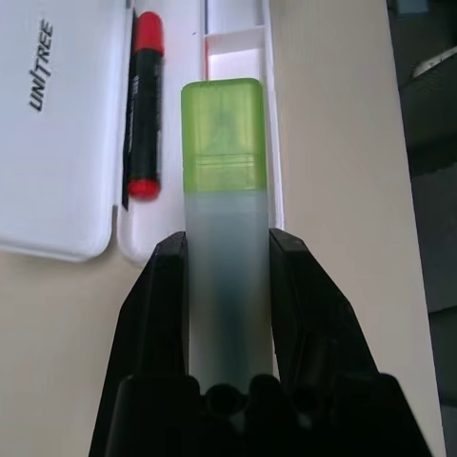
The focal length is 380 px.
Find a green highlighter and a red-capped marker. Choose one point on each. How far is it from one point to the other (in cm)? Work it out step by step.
Green highlighter: at (222, 111), depth ≈ 11.0 cm
Red-capped marker: at (144, 168), depth ≈ 20.3 cm
Difference across the image ≈ 3.6 cm
Depth difference = 20.3 - 11.0 = 9.3 cm
Distance = sqrt(difference across the image^2 + depth difference^2) = sqrt(3.6^2 + 9.3^2) = 10.0 cm
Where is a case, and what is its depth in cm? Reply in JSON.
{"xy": [19, 171], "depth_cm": 16.5}
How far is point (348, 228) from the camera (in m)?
0.192
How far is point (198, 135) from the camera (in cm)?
11.0
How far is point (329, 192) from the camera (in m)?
0.200
